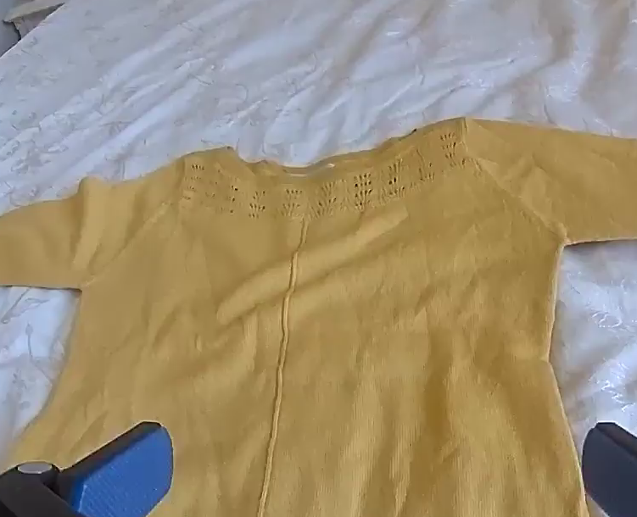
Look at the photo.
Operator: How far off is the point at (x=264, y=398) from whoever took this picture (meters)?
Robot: 0.421 meters
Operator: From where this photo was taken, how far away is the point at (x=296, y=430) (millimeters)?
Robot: 395 millimeters
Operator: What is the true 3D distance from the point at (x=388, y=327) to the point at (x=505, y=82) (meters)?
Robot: 0.338 meters
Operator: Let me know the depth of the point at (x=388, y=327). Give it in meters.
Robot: 0.440 meters
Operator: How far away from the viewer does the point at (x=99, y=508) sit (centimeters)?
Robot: 9.7 centimeters
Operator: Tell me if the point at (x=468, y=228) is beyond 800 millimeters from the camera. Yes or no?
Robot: no
